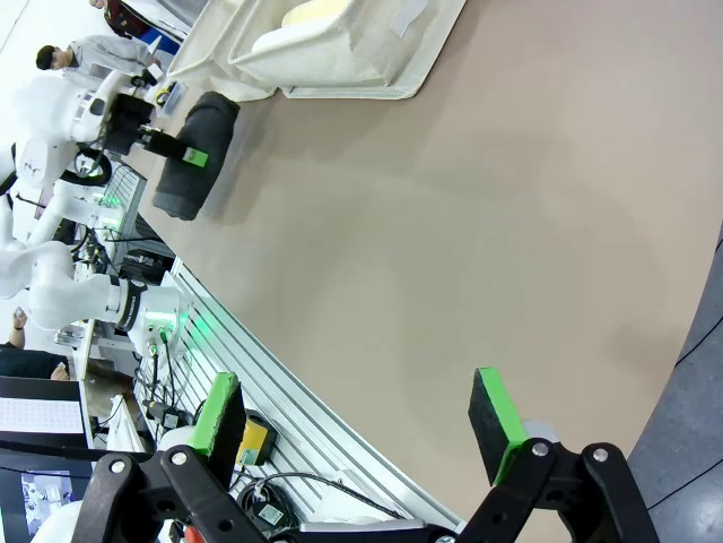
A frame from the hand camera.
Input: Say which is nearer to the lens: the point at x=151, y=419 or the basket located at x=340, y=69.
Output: That's the basket located at x=340, y=69.
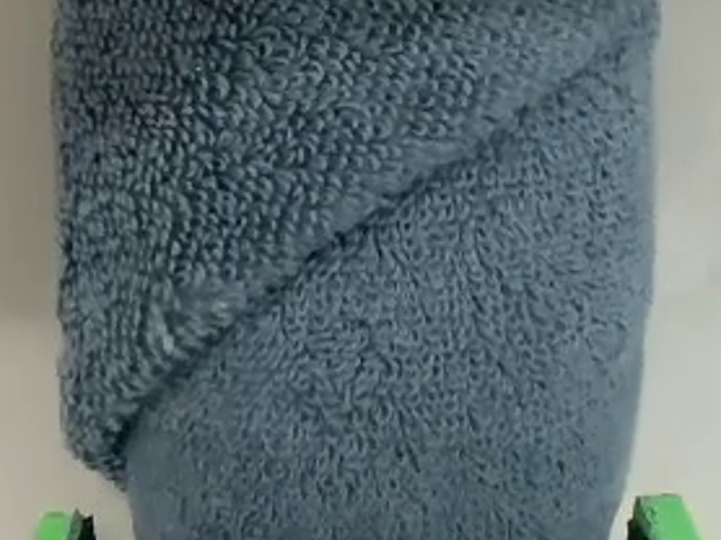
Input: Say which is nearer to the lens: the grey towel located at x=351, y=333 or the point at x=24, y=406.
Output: That's the grey towel located at x=351, y=333.
